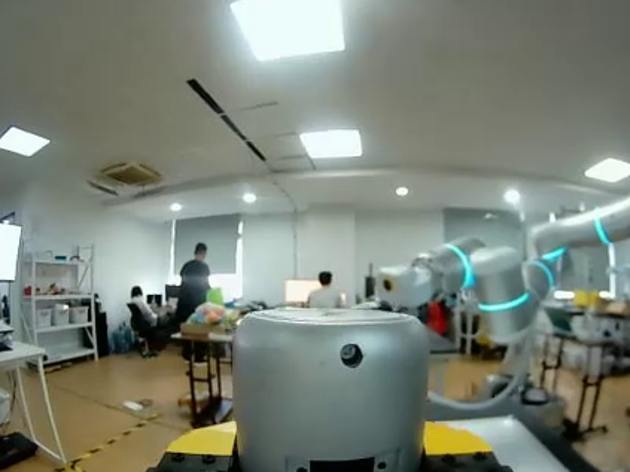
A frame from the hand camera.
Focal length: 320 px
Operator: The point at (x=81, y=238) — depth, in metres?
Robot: Approximately 4.008 m.
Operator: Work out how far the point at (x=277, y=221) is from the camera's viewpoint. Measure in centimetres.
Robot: Approximately 524.0 cm.
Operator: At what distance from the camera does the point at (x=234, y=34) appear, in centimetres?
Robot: Approximately 170.0 cm.
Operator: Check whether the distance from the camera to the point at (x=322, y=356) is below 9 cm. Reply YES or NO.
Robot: YES.
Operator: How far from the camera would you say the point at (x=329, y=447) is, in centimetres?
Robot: Approximately 6.0 cm.
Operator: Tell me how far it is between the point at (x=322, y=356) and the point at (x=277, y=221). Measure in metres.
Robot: Approximately 5.220 m.
